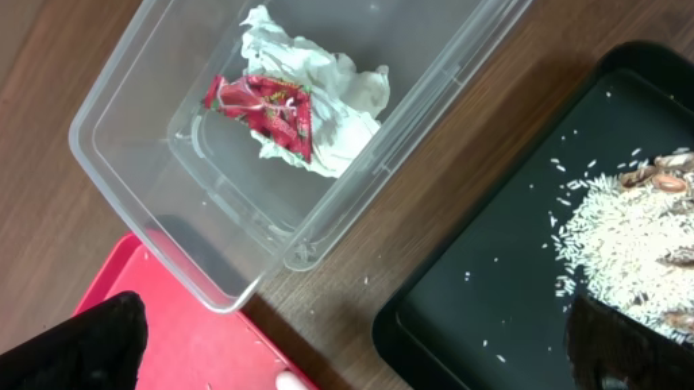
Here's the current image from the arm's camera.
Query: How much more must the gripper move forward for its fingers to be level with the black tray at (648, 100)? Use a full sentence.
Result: For the fingertips to be even with the black tray at (648, 100), the arm must advance 20.5 cm.
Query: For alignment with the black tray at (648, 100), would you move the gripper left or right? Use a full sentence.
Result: Measured against the claw, the black tray at (648, 100) lies right.
